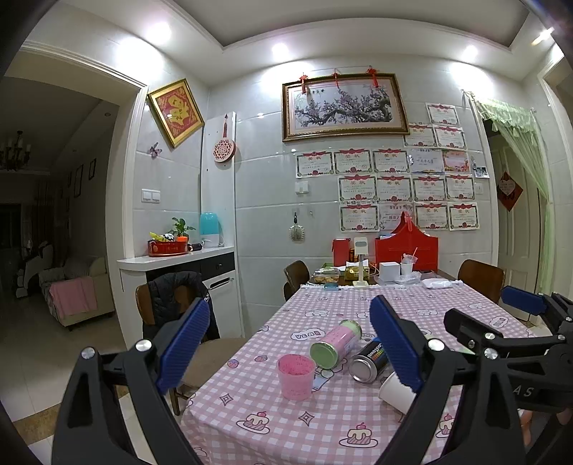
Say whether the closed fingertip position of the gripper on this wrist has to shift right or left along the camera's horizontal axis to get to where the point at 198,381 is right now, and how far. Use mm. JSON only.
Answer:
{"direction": "left", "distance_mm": 360}

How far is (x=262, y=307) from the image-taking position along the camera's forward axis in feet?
5.670

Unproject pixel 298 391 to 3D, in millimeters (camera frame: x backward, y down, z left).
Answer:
(-304, 253, -17)

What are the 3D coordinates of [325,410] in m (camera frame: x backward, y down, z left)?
(-0.278, 0.279, -0.061)

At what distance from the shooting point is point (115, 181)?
108.4cm

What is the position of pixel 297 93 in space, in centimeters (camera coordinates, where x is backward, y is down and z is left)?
(-151.2, -118.7, -7.4)

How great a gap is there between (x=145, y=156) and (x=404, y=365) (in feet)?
5.386

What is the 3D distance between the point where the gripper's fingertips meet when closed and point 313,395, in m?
0.312

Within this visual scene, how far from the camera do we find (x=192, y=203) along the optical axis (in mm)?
1720

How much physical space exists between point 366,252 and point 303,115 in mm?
1174

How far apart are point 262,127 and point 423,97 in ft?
4.439

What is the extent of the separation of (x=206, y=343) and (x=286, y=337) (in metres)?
0.706

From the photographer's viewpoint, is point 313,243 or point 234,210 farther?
point 234,210

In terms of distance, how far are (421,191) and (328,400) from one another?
4.800 ft

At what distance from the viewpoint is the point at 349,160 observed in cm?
145.7

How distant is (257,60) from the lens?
4.864ft

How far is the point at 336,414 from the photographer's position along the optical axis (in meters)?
0.263

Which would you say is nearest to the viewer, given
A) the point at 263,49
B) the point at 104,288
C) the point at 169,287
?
the point at 169,287

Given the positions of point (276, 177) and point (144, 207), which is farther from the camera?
point (276, 177)

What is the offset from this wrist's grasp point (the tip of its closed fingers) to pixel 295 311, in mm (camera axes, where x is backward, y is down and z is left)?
(-609, 217, -28)

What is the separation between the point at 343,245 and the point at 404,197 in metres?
0.560

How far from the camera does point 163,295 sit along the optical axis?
0.885m

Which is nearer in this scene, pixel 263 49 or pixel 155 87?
pixel 155 87

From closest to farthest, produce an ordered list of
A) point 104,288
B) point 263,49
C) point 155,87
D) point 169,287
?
point 169,287 < point 155,87 < point 263,49 < point 104,288

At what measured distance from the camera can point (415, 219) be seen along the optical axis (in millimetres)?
1343

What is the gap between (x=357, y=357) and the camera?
1.136ft

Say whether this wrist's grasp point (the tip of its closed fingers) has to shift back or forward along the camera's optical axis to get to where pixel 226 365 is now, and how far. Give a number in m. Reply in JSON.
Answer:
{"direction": "forward", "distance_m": 0.283}
